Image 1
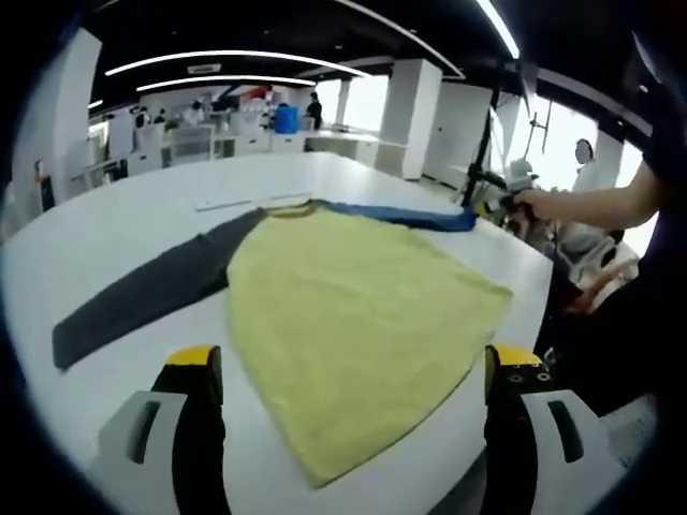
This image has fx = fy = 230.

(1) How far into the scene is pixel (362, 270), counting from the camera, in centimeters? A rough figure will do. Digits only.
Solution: 31
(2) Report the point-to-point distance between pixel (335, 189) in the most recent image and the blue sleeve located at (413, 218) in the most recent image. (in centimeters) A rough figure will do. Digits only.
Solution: 24
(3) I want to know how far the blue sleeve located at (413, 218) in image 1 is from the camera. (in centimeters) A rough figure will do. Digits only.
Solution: 48
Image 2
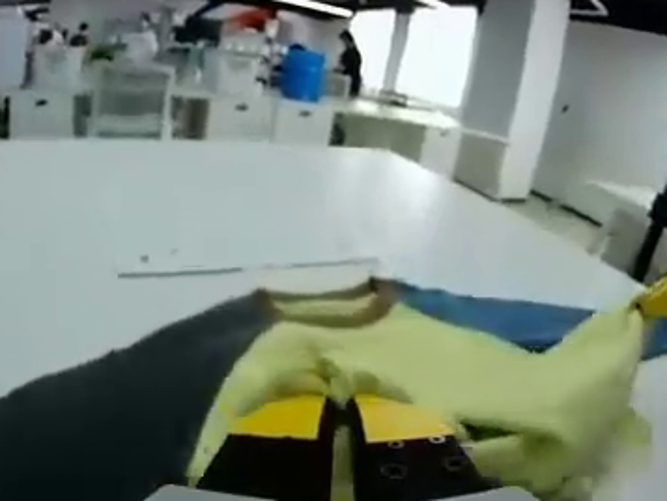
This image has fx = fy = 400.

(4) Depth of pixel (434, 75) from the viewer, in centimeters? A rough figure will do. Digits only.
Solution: 499
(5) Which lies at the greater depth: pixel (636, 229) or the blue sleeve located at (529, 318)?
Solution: pixel (636, 229)
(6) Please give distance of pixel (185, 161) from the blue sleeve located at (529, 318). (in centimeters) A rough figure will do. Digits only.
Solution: 62
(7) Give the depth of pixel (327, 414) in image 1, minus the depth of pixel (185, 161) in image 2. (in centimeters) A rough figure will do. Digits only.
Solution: -55
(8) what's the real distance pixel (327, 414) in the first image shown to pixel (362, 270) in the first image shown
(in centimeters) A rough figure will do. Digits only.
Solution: 20
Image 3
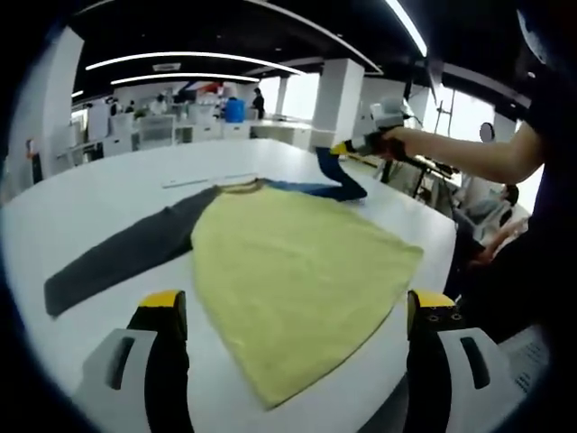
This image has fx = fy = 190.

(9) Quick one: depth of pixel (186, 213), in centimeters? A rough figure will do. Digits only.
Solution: 33
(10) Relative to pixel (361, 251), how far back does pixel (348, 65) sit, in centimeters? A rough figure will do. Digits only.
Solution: 279
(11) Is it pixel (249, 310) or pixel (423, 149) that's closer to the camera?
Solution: pixel (249, 310)
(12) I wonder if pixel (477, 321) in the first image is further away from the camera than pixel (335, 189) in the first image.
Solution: No
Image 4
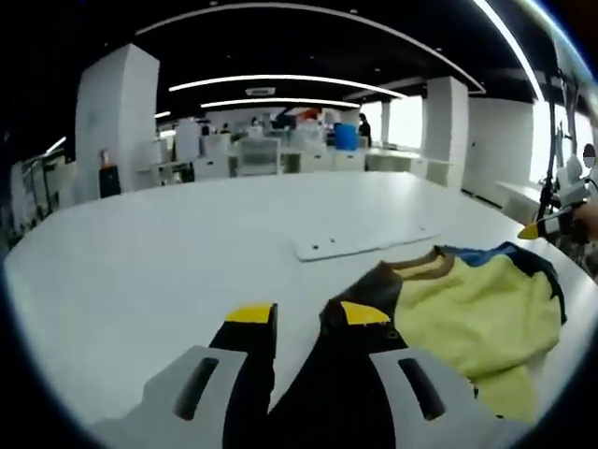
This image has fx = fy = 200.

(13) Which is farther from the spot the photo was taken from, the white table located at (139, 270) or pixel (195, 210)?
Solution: pixel (195, 210)
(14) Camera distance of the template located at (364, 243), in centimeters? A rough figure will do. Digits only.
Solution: 31
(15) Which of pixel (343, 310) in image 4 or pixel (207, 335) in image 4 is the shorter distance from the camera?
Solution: pixel (343, 310) in image 4
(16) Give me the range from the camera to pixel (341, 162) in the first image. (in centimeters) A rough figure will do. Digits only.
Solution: 94
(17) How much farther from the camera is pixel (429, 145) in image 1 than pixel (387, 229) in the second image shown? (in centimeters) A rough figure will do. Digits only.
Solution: 379
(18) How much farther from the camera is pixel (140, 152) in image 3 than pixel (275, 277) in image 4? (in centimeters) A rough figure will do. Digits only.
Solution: 42
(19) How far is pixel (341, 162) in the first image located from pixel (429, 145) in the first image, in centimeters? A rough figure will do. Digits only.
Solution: 428
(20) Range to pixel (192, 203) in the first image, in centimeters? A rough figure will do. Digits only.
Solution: 43
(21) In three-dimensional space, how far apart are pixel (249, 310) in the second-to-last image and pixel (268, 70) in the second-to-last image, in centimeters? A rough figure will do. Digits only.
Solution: 664
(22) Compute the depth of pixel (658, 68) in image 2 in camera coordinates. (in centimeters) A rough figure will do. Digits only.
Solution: 283
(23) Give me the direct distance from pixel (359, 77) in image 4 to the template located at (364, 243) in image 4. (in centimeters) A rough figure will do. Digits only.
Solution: 502
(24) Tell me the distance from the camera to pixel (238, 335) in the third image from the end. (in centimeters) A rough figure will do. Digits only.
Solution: 29
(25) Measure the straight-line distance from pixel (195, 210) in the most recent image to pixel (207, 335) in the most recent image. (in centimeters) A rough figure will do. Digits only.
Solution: 37
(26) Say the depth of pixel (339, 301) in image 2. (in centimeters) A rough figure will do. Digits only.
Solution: 36
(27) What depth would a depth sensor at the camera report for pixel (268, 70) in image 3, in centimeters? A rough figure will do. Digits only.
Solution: 483
